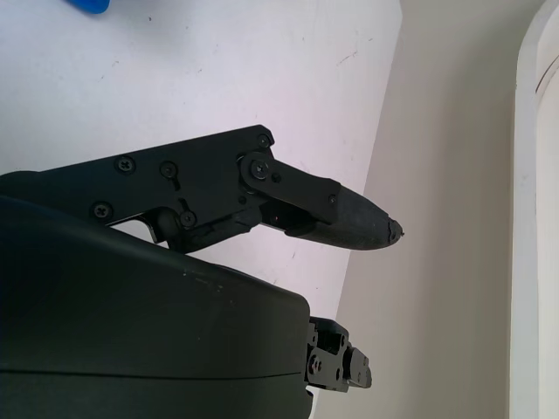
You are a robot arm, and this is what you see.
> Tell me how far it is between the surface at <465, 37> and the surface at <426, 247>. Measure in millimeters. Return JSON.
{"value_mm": 498}
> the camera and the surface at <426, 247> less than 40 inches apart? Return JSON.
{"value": true}
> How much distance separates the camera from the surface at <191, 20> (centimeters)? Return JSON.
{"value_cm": 27.1}
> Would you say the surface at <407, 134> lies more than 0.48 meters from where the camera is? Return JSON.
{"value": true}
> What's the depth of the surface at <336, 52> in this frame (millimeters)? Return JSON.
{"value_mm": 506}
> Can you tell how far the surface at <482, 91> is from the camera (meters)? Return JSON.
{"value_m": 0.722}
